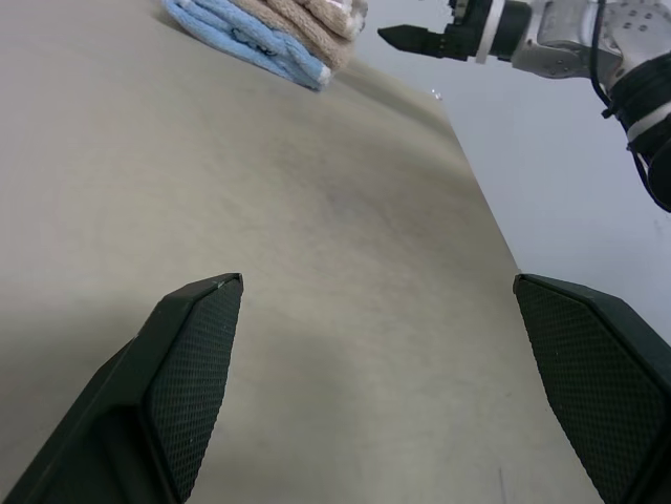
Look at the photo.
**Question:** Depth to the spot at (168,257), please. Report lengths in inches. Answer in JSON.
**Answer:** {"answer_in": 6.2}

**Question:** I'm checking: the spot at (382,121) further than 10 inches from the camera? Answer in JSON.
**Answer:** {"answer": true}

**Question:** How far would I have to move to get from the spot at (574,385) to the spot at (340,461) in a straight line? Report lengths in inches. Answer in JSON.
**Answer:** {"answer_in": 3.0}

